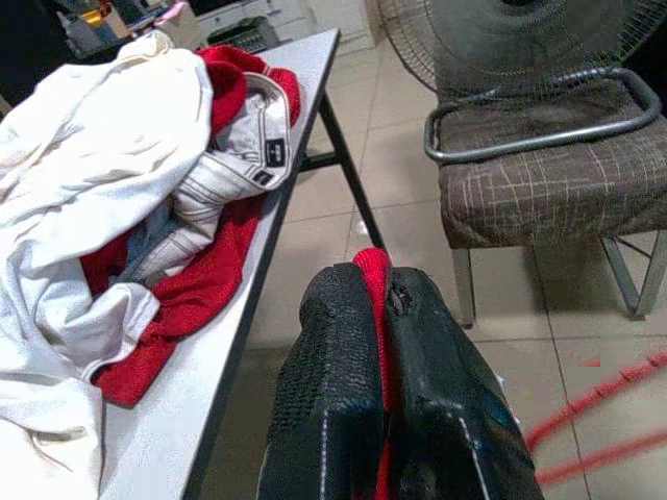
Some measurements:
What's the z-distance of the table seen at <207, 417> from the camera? 289 millimeters from the camera.
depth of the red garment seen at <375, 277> 90 millimeters, roughly.
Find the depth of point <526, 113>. That's 936 millimeters.
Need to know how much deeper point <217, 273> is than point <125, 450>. It's 79 millimeters farther away.
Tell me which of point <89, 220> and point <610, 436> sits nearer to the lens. Point <89, 220> is in front.
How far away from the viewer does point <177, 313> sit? That's 361 millimeters.
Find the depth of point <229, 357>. 319 millimeters.
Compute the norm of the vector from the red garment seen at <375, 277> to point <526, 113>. approx 986 millimeters
